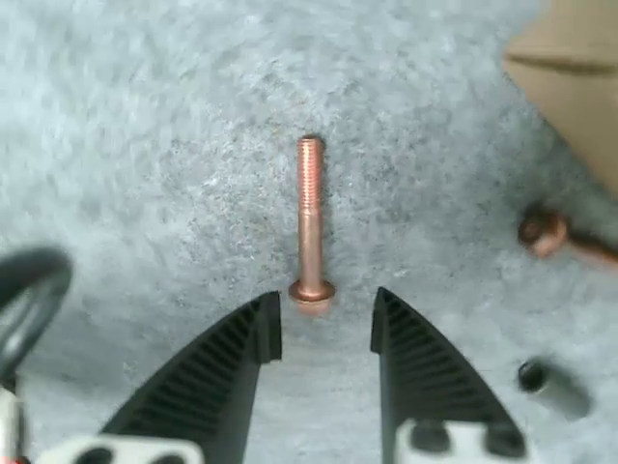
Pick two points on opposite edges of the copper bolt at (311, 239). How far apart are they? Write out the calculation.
Real size ~ 7.8 cm
Edges: (311, 135), (311, 313)
Apparent size = 313 - 135 = 178 px
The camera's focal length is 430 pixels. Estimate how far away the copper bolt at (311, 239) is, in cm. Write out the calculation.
Distance = focal length * real size / apparent size = 430 * 7.8 / 178 = 18.8 cm
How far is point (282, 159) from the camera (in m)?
0.173
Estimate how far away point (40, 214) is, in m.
0.183
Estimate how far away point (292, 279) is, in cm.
19.8
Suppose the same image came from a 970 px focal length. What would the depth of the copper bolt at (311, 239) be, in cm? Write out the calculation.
Distance = focal length * real size / apparent size = 970 * 7.8 / 178 = 42.5 cm
